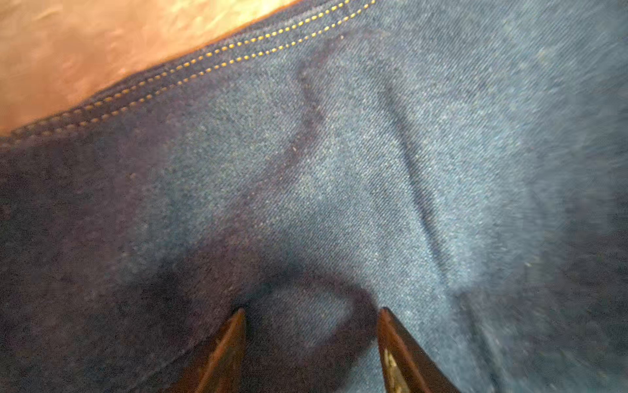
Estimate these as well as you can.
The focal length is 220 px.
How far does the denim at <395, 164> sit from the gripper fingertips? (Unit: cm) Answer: 7.4
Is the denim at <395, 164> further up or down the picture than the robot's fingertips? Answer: up
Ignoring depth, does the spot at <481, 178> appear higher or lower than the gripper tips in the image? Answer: higher
